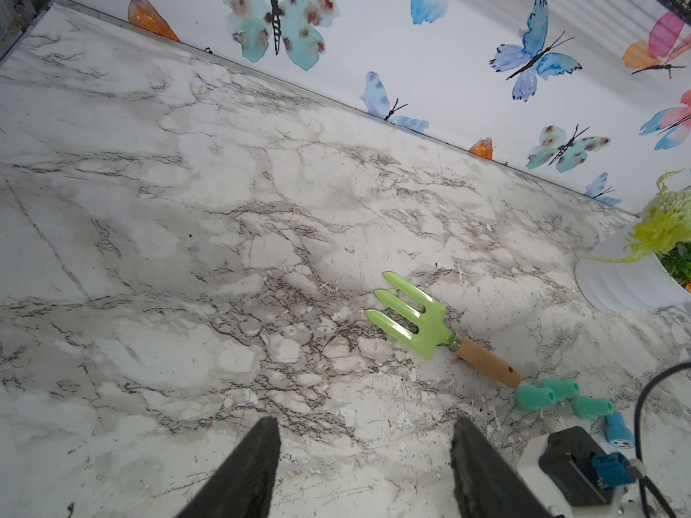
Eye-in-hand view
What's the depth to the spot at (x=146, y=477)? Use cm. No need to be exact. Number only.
21
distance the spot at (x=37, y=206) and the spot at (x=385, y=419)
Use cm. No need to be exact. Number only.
35
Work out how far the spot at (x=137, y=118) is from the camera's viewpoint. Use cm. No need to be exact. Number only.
33
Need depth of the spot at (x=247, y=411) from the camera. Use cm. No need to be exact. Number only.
25
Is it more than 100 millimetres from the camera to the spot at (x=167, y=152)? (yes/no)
yes
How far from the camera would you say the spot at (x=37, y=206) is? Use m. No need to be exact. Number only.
0.26
